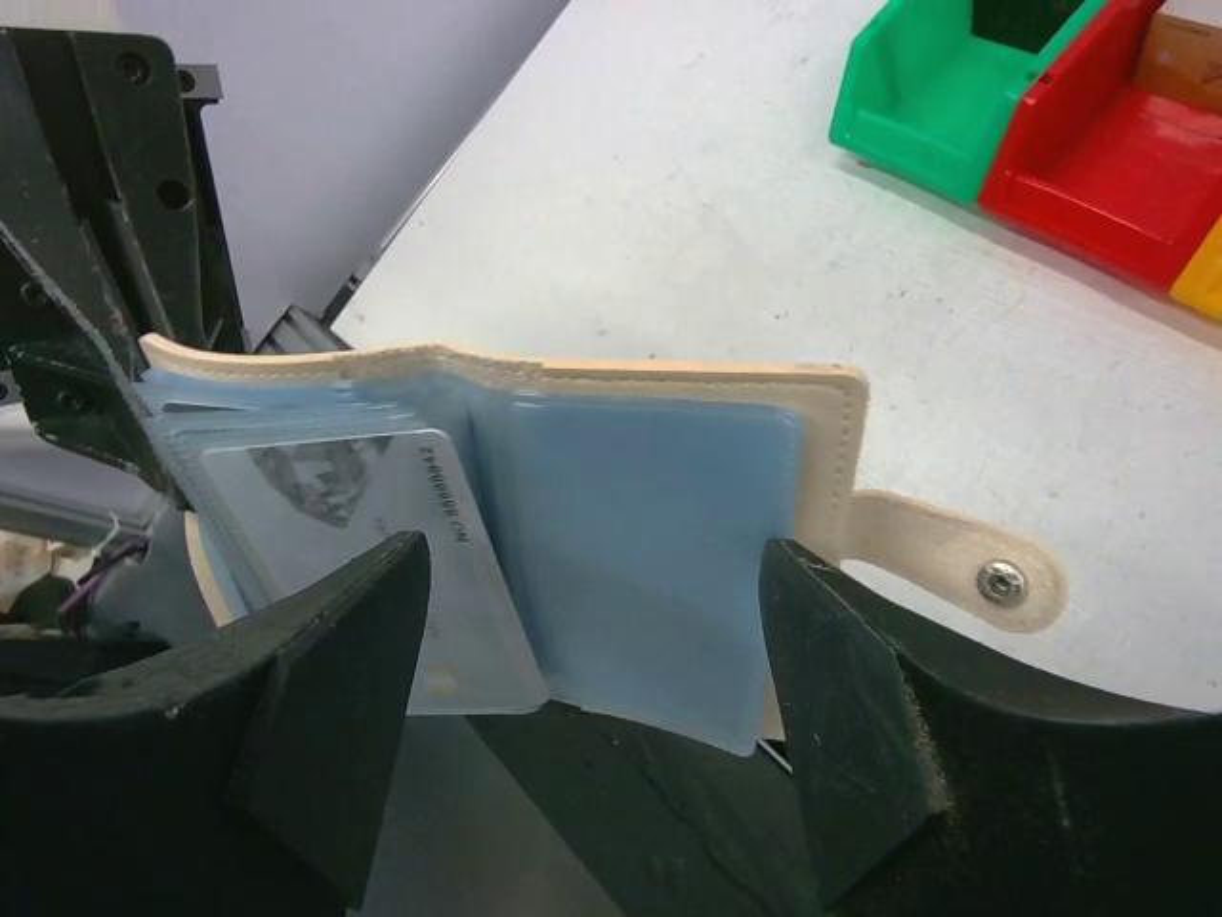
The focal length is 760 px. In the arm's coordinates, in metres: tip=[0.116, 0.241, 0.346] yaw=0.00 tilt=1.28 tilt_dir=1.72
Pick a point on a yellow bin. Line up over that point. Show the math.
Yellow bin: at (1198, 287)
Going straight down, the gripper lands at: (610, 559)
Offset right in the image ~ 0.199 m
Offset up in the image ~ 0.192 m
Image right, in the arm's axes = (cos(yaw), sin(yaw)) = (cos(0.00), sin(0.00)) = (1.000, 0.000)
Image up, in the arm's axes = (-sin(yaw), cos(yaw)) = (0.000, 1.000)
Move = offset right * image right + offset up * image up = 0.199 * (1.000, 0.000) + 0.192 * (0.000, 1.000) = (0.199, 0.192) m
New position = tip + move = (0.116, 0.241) + (0.199, 0.192) = (0.315, 0.433) m
Distance to move = sqrt(0.199**2 + 0.192**2) = 0.277 m
Lined up before moving (within 0.02 m)? 0.277 >= 0.02, so no
